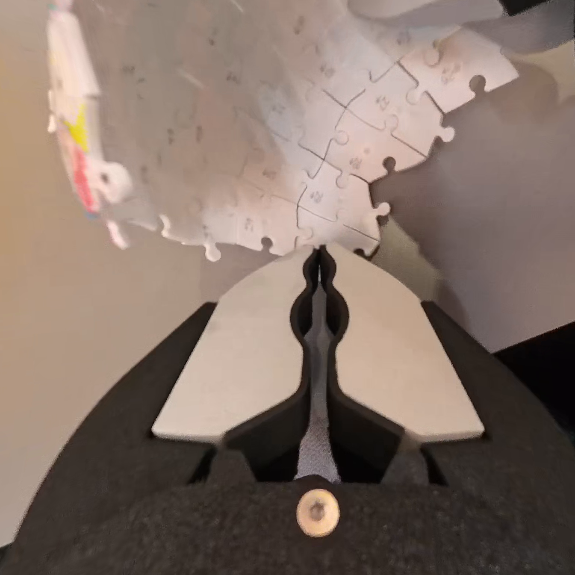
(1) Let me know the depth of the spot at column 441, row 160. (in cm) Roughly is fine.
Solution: Looks like 15cm.
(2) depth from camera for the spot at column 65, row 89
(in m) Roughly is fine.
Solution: I'd say 0.06m.
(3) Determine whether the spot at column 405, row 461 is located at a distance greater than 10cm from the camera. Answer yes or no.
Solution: no
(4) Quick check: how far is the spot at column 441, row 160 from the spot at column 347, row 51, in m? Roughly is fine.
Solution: About 0.06m.
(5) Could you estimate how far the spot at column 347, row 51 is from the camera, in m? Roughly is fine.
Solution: The depth is 0.12m.
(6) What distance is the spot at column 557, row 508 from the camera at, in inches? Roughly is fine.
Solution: I'd say 2in.
